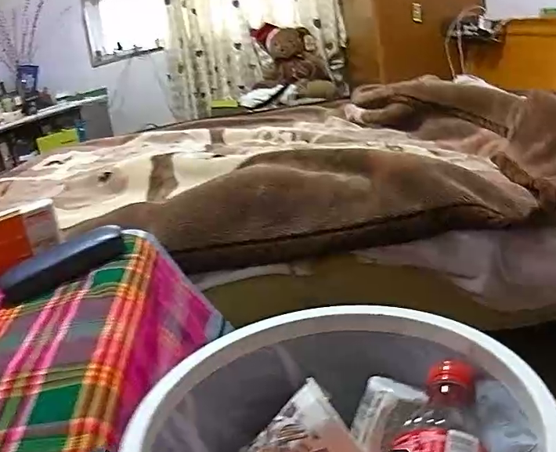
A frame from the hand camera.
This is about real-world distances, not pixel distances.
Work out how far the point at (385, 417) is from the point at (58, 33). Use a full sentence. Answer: distance from the point at (385, 417) to the point at (58, 33) is roughly 3.02 metres
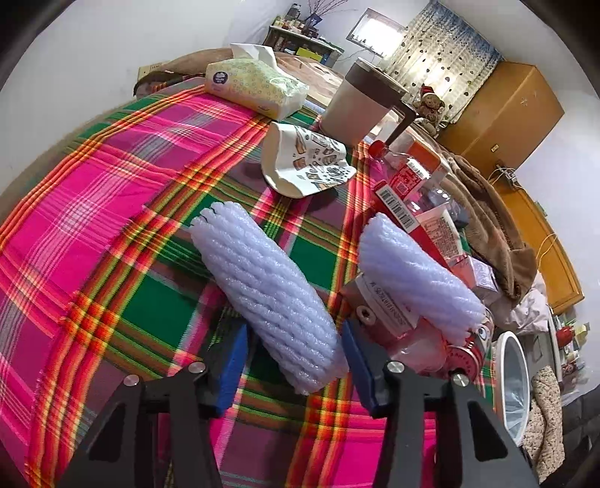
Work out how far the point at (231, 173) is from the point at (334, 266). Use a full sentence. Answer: distance from the point at (231, 173) to the point at (334, 266) is roughly 0.11 metres
